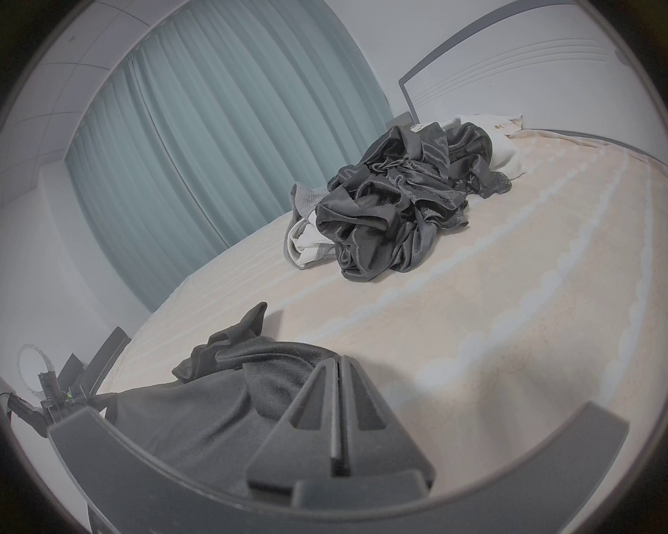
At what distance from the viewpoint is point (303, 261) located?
259 mm

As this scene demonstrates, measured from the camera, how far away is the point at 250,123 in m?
1.021

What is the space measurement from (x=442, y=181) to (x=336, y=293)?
0.184 m

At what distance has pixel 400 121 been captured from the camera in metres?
1.011

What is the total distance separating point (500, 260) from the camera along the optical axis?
0.120 meters

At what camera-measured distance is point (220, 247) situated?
142.2 cm

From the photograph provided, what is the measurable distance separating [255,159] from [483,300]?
1.504 metres

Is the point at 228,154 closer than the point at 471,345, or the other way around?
the point at 471,345

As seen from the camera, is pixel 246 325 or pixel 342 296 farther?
pixel 342 296

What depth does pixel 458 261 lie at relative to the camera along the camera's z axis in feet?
0.475

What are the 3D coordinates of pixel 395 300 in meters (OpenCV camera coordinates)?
(0.053, 0.028, 0.148)

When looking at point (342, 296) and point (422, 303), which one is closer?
point (422, 303)

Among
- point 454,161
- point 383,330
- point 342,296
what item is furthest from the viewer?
point 454,161

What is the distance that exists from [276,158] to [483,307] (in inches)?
57.43

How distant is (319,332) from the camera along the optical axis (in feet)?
0.517

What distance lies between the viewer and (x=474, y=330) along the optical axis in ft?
0.305

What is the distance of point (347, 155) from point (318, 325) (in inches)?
56.02

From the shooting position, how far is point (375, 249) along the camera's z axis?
0.166m

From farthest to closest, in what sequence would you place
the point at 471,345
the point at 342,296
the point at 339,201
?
the point at 342,296, the point at 339,201, the point at 471,345

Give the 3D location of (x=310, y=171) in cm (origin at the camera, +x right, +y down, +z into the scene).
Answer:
(-17.4, -72.3, 125.3)

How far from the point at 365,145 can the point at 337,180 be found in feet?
4.383

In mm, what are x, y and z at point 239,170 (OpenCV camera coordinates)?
(-722, -735, 1170)

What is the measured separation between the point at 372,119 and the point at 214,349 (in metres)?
1.640
